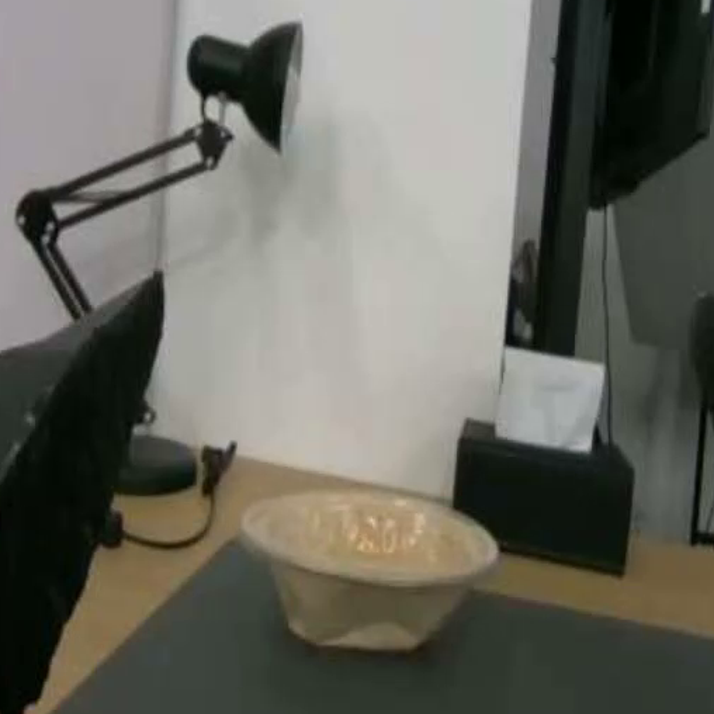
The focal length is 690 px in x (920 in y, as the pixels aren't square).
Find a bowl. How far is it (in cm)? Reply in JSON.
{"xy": [394, 578], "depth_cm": 50.4}
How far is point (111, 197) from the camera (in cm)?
85.7
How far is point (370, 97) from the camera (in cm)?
98.2
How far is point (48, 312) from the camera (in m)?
1.048
